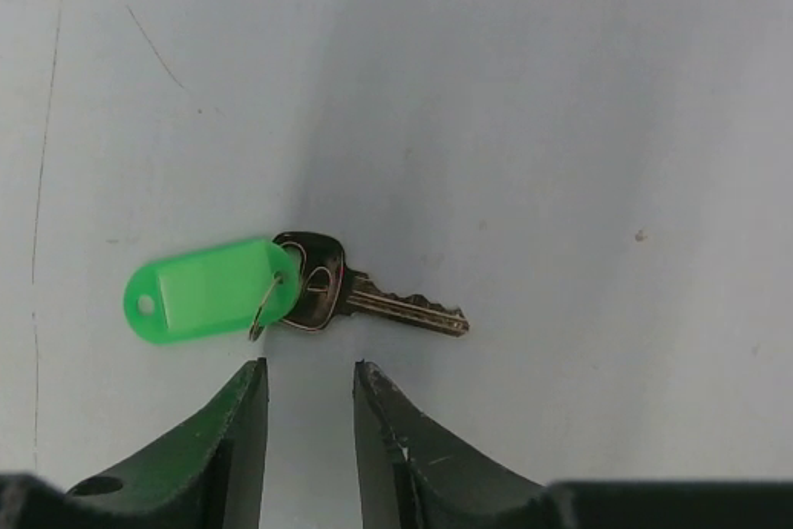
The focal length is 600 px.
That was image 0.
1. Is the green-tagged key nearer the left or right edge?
Left
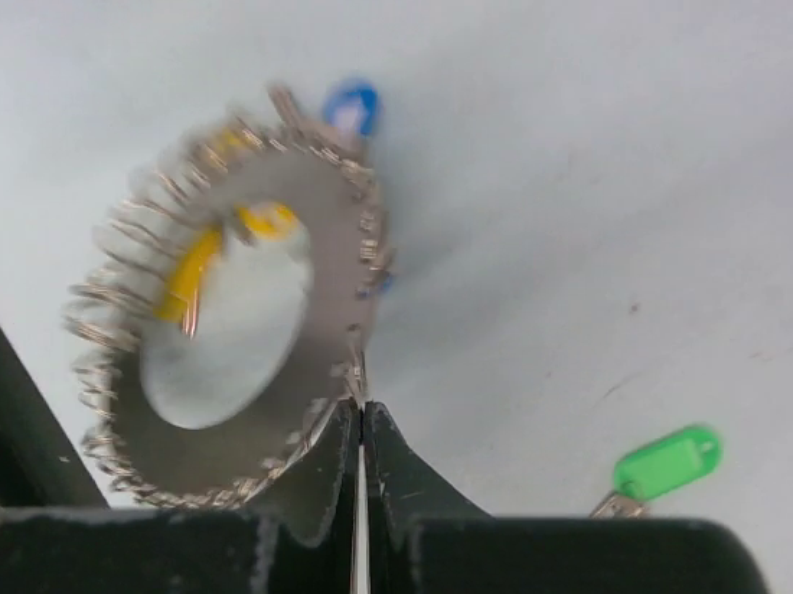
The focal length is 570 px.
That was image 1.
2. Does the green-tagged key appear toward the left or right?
Right
